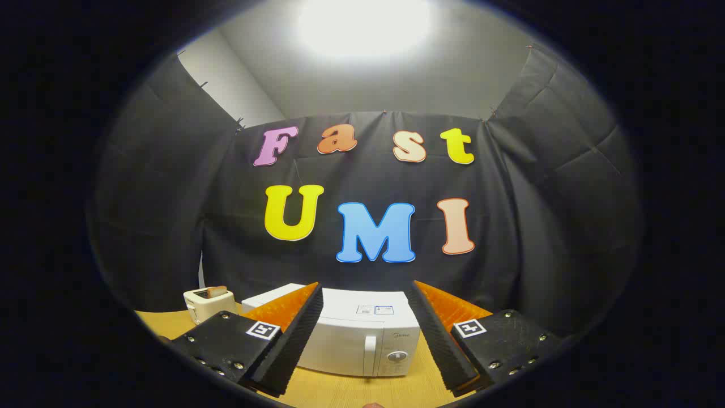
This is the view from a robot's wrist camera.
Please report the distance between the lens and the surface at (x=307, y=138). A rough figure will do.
About 101 centimeters.
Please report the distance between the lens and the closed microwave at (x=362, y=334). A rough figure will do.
About 28 centimeters.
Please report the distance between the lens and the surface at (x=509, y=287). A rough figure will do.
About 59 centimeters.
